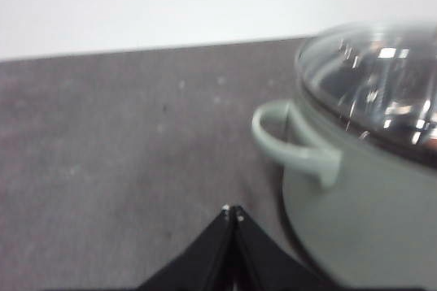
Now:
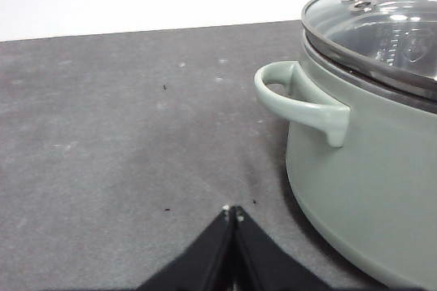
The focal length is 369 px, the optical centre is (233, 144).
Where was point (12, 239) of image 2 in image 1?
[20, 265]
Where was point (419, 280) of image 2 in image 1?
out of view
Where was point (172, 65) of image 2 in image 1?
[172, 85]
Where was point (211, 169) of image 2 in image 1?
[211, 193]
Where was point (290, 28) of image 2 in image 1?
[287, 48]
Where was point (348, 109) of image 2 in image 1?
[339, 154]
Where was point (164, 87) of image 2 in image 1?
[165, 108]
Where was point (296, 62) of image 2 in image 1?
[291, 101]
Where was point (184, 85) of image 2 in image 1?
[184, 106]
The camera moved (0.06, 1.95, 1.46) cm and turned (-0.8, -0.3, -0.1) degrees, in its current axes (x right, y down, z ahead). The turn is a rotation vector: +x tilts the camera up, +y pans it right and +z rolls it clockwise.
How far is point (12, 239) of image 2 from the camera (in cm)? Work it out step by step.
Match in image 1: (20, 265)
Lens distortion: small
Without the rotation = (20, 265) rotated by (0.8, 0.3, 0.1) degrees = (23, 259)
Parallax in y = 259 - 239 = 20 px
Pixels from centre = 259 - 144 = 115 px
Depth = (focal length * move down - pixels from centre * move ahead) / parallax = (369 * 1.95 - 115 * 1.46) / 20 = (719.55 - 167.9) / 20 = 551.65 / 20 = 27.6 cm
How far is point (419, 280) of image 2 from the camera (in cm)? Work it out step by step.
Match in image 1: out of view, so can't triangulate
Depth: about 20.1 cm
